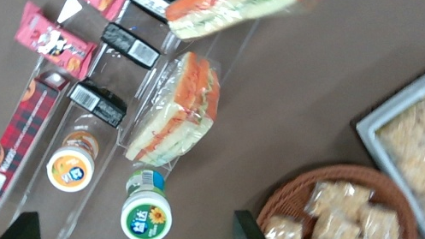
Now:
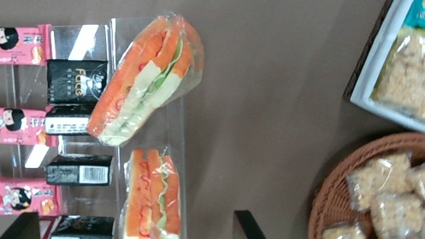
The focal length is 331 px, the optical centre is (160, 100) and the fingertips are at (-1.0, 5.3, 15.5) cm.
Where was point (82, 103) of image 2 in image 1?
out of view
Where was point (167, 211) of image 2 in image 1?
[208, 103]
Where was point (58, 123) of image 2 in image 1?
out of view
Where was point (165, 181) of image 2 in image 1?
[210, 85]
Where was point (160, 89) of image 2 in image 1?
[267, 2]
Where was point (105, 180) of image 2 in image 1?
[150, 63]
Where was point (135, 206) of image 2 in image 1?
[184, 86]
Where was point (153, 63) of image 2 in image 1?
out of view
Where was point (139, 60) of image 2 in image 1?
out of view
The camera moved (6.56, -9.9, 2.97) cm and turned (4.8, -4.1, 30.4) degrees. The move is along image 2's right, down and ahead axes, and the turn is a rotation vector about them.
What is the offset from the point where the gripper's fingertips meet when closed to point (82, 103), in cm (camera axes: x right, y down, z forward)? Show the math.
Same point in image 1: out of view, so can't triangulate
Depth by eye ≈ 39.3 cm
Right of the camera = (x − centre x) × depth ÷ focal length = (82 − 160) × 39.3 ÷ 331 = -9.3 cm
Down from the camera = (y − centre y) × depth ÷ focal length = (103 − 100) × 39.3 ÷ 331 = 0.4 cm
Offset = (right, down, depth) − fingertips = (-9.3, 0.4, 39.3) − (-1.0, 5.3, 15.5) = (-8.3, -4.9, 23.8) cm
Would closing now pinch that exact spot? no
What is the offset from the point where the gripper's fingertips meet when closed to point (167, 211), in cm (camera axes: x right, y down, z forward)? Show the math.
Same point in image 1: (208, 103)
Lens distortion: small
Without the rotation = (208, 103) rotated by (-4.8, 4.1, -30.4) degrees = (234, 98)
Disparity in y = 98 − 211 = -113 px
Pixels from centre = 98 − 100 = -2 px
Depth = (focal length × move down − pixels from centre × move ahead) ÷ disparity = (331 × (-9.9) − (-2) × 2.97) ÷ (-113) = (-3276.9 − (-5.94)) ÷ (-113) = -3270.96 ÷ (-113) = 28.9 cm
Right of the camera = (x − centre x) × depth ÷ focal length = (167 − 160) × 28.9 ÷ 331 = 0.6 cm
Down from the camera = (y − centre y) × depth ÷ focal length = (211 − 100) × 28.9 ÷ 331 = 9.7 cm
Offset = (right, down, depth) − fingertips = (0.6, 9.7, 28.9) − (-1.0, 5.3, 15.5) = (1.6, 4.4, 13.4) cm
Would closing now pinch that exact spot? no
